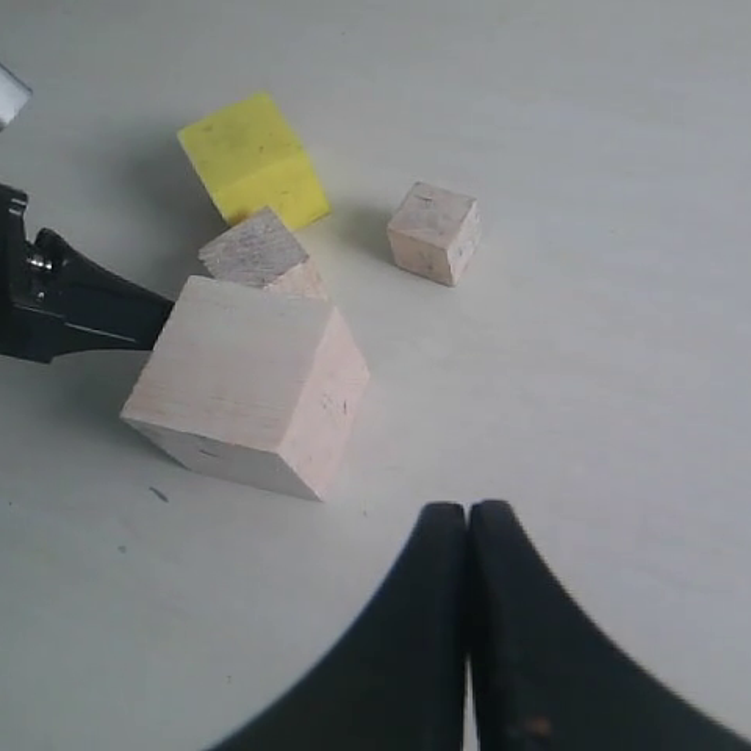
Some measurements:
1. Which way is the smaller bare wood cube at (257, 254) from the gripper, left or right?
Left.
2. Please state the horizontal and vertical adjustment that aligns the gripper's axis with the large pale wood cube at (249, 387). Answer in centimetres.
Left by 9.5 cm and down by 6.8 cm.
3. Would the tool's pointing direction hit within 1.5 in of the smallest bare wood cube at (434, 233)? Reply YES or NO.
YES.
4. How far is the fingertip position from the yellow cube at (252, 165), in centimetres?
37.7 cm.
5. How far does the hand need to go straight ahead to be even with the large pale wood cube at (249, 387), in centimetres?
22.7 cm.
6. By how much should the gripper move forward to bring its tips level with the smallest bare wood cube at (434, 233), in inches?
13.0 in.
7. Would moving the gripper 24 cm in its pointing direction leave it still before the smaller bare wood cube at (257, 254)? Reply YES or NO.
YES.
